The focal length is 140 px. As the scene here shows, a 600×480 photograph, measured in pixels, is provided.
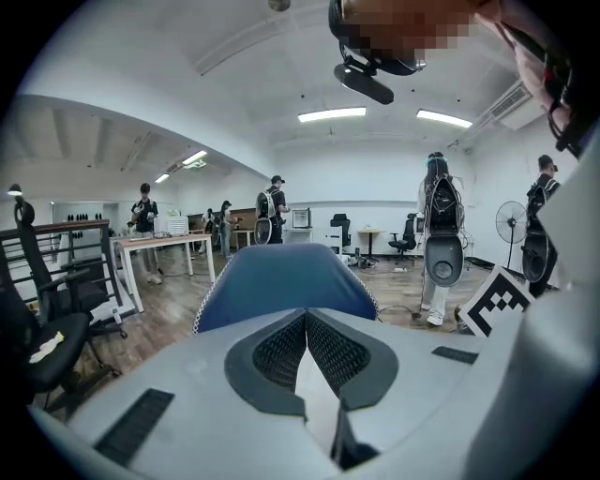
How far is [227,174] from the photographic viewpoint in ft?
13.783

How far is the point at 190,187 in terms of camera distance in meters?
4.689

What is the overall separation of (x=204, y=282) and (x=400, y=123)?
4887mm

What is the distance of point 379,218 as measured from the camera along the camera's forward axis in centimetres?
321.4

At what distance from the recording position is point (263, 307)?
0.997ft

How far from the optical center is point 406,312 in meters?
1.110

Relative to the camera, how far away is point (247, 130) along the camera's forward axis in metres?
2.425

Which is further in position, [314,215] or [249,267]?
[314,215]

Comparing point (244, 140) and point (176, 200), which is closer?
point (244, 140)

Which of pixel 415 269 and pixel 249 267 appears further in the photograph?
pixel 415 269

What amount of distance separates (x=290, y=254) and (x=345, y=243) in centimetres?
298.0

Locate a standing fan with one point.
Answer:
(511, 217)

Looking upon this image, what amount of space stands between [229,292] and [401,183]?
3.931 m

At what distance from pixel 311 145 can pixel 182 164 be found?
370.0 cm

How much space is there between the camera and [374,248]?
131.00 inches

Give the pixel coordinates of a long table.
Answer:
(154, 243)

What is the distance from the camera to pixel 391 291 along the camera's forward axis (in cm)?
158.6

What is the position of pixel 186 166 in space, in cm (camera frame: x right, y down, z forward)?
(-335.5, -212.0, 314.0)

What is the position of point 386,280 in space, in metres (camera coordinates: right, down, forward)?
(1.283, 0.628, 1.918)
